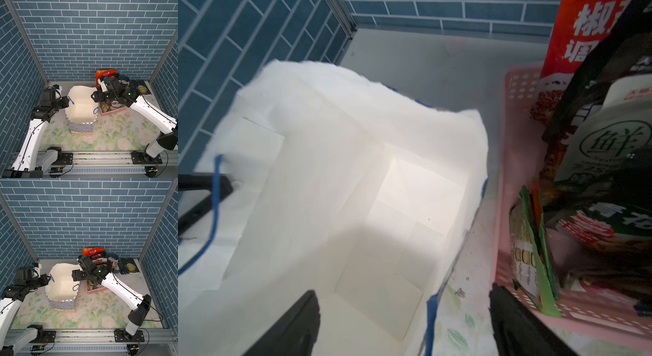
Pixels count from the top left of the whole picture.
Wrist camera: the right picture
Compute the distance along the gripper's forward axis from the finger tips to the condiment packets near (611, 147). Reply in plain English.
Counting only the direction the gripper points, the condiment packets near (611, 147) is ahead of the jaw tips by 0.123 m.

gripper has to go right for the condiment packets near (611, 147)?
Yes

